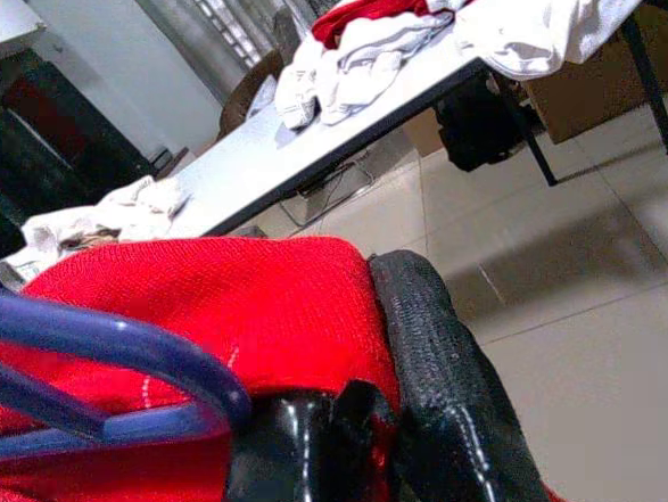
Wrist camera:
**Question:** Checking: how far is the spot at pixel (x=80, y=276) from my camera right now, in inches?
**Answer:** 3 in

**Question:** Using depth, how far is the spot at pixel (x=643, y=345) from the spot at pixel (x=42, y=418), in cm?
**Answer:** 103 cm

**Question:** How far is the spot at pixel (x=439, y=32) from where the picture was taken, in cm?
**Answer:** 68 cm

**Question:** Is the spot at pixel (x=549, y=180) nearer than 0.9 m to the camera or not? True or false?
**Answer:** false

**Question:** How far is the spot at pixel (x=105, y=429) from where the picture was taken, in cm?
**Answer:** 7 cm

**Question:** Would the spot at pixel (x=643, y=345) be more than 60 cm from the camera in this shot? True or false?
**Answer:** true

